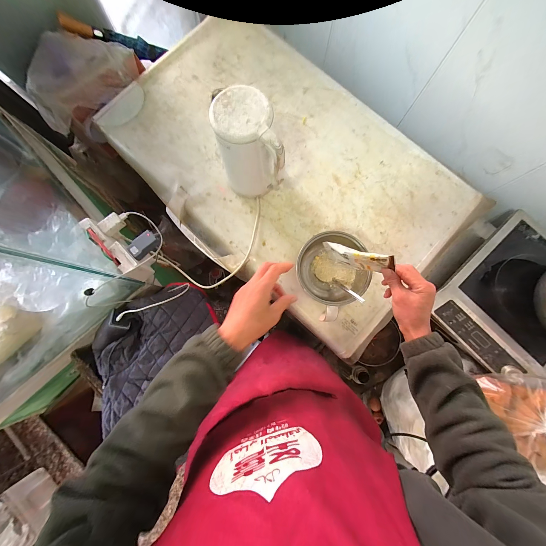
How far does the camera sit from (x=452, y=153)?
31.12 inches

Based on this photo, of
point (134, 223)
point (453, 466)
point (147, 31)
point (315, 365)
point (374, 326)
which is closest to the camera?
point (453, 466)

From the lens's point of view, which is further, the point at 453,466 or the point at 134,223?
the point at 134,223

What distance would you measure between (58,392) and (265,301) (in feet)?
2.826

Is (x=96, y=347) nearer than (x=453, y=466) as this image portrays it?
No

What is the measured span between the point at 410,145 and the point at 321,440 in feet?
2.747

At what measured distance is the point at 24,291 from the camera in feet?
1.821

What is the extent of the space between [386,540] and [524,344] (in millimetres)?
769

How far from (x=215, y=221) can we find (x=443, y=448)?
70.6 cm

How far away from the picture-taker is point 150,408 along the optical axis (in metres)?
0.315

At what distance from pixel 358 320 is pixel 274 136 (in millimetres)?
512

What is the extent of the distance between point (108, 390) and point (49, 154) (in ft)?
2.620

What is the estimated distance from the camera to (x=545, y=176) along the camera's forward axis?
642mm

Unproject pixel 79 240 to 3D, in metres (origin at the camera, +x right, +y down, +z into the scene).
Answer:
(-0.500, -0.084, 0.593)

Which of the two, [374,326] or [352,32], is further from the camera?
[352,32]

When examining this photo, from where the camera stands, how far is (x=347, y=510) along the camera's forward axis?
0.208 metres

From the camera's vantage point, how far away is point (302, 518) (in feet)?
0.641

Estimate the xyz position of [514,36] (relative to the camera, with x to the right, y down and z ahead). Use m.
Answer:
(0.542, -0.530, 0.515)

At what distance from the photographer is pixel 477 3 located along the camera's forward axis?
526 millimetres

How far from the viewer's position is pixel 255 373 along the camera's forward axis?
52.5cm

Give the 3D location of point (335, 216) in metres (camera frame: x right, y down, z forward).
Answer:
(0.188, -0.169, 0.691)

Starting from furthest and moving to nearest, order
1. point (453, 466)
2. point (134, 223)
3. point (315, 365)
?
point (134, 223) > point (315, 365) > point (453, 466)

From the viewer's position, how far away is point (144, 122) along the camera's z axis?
0.758m
